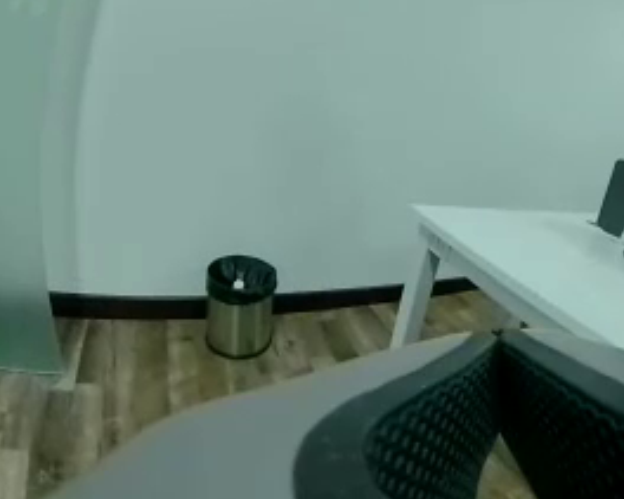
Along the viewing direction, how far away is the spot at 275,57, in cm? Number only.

118.9

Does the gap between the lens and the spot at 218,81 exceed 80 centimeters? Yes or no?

yes

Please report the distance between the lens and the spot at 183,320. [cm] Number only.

153.9

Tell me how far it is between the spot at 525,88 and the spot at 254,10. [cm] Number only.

135.4

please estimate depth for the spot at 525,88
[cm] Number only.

148.1

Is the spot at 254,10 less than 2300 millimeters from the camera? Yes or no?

yes

